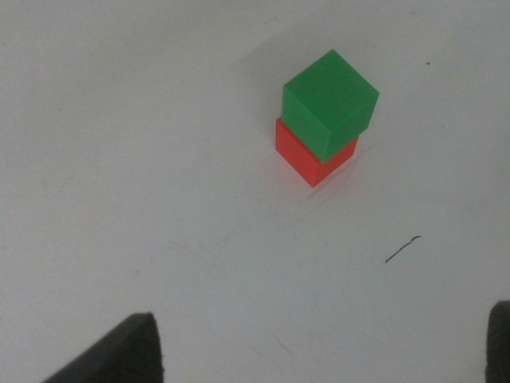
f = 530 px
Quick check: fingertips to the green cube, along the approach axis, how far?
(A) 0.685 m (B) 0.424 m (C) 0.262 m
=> C
